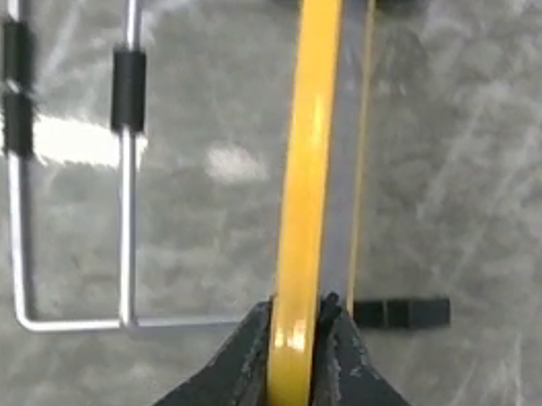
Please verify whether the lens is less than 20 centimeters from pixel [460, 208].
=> no
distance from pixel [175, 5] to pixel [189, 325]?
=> The distance of pixel [175, 5] from pixel [189, 325] is about 14.0 centimeters.
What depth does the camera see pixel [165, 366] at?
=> The range from the camera to pixel [165, 366] is 34.5 centimeters.
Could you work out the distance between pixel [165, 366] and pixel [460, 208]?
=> The distance of pixel [165, 366] from pixel [460, 208] is about 15.0 centimeters.
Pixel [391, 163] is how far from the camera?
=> In this image, the depth of pixel [391, 163] is roughly 36.4 centimeters.
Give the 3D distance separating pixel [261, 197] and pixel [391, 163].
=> Between pixel [261, 197] and pixel [391, 163], the distance is 6.1 centimeters.
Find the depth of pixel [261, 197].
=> The depth of pixel [261, 197] is 35.6 centimeters.
